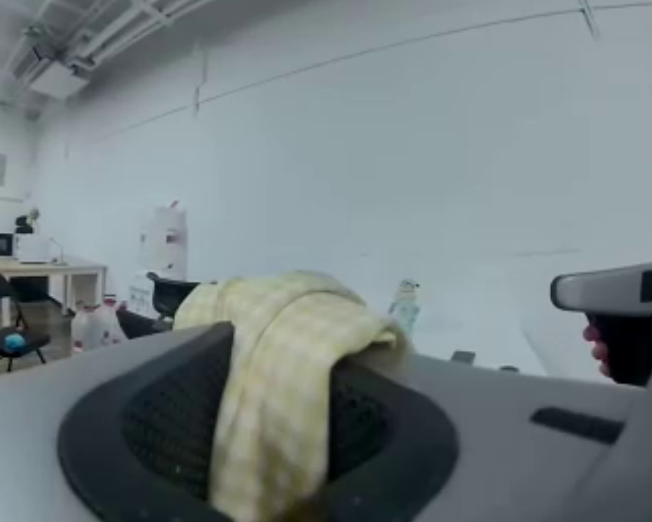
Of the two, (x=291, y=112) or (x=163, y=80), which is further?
(x=163, y=80)

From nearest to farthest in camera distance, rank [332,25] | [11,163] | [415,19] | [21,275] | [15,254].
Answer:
1. [415,19]
2. [332,25]
3. [21,275]
4. [15,254]
5. [11,163]

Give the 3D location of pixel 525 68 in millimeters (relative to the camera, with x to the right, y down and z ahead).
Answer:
(986, -813, 1192)

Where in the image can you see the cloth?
[283, 393]

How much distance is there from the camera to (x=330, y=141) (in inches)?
62.92

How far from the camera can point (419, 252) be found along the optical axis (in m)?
1.495

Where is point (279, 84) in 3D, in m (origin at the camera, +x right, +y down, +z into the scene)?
(-0.254, -1.089, 1.677)

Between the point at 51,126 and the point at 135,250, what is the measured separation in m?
3.245

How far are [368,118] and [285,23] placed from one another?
0.935 m

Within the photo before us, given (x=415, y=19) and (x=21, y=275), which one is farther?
(x=21, y=275)

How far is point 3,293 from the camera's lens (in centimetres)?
139.9

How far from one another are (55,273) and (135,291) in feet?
3.230

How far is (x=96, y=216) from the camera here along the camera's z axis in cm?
260.7

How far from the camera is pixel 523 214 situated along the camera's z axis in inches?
51.28

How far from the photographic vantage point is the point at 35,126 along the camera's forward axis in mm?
3432

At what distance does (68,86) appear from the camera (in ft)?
7.725

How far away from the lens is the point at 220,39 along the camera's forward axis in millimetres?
1819

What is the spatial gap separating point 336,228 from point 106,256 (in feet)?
7.715
